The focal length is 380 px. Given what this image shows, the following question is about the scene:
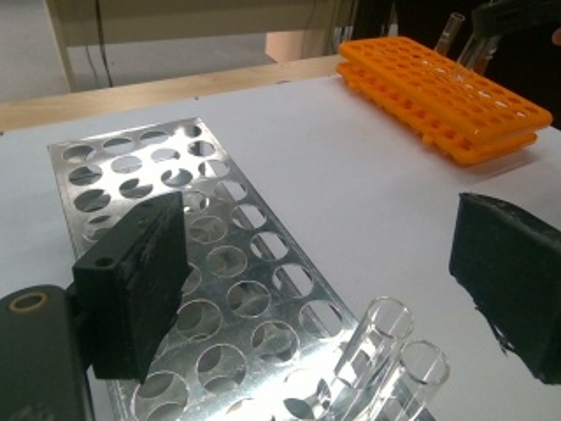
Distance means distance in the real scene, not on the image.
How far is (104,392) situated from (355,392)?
13.7 centimetres

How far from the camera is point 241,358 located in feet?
0.488

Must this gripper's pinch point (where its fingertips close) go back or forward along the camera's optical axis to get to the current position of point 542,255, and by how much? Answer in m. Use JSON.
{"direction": "back", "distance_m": 0.038}

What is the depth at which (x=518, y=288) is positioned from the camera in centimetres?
8.0

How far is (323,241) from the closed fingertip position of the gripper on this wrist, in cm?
19.3

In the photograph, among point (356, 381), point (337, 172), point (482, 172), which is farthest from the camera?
point (482, 172)

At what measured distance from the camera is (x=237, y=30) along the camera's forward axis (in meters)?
1.584

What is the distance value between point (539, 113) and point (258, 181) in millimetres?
313

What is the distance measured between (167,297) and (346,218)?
252mm

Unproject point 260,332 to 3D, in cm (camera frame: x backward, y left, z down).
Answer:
(-15.7, 0.8, 5.0)

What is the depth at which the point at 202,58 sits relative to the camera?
2246 mm

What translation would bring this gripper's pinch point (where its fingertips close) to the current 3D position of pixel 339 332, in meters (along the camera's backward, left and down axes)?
(-0.051, -0.015, 0.050)

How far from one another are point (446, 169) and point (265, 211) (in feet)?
0.854

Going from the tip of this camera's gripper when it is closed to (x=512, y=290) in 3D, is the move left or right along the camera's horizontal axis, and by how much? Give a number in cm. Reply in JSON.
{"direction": "right", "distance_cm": 4.0}

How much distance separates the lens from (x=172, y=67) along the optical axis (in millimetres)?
2106

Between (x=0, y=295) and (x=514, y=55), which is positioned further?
(x=514, y=55)

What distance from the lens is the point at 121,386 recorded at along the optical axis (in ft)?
0.449

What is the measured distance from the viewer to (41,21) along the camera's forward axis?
2.486 m

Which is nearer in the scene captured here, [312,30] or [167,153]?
[167,153]

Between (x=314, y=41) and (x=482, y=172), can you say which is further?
(x=314, y=41)

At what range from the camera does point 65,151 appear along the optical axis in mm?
235

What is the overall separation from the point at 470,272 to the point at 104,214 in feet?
0.572

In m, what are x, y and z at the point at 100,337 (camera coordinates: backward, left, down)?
(-0.070, 0.033, 0.024)

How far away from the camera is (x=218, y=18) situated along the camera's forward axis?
151.9 centimetres

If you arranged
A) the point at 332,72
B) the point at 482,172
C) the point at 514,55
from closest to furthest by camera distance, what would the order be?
1. the point at 482,172
2. the point at 332,72
3. the point at 514,55

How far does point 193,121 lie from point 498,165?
329 mm

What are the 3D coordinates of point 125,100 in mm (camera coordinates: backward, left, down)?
(-468, 192, -135)
